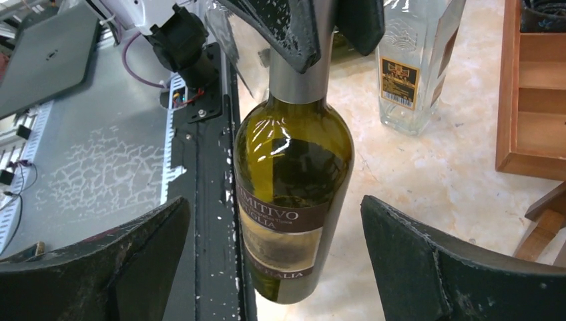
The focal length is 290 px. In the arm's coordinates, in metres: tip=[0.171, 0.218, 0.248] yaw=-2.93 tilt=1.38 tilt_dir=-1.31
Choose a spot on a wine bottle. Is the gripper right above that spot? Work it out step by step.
Wine bottle: at (294, 160)
Spot straight below the gripper: (275, 202)
Gap right in the image ~ 0.014 m
Gap up in the image ~ 0.014 m
Image right, in the arm's axes = (cos(yaw), sin(yaw)) = (cos(-2.93), sin(-2.93)) = (-0.978, -0.210)
Image up, in the arm's axes = (-sin(yaw), cos(yaw)) = (0.210, -0.978)
Move = gap right * image right + gap up * image up = 0.014 * (-0.978, -0.210) + 0.014 * (0.210, -0.978) = (-0.011, -0.017) m
Target = tip + move = (0.171, 0.218) + (-0.011, -0.017) = (0.160, 0.201) m
Length of the move = sqrt((-0.011)**2 + (-0.017)**2) = 0.02025 m
Lined up (within 0.02 m)? 0.02025 >= 0.02, so no
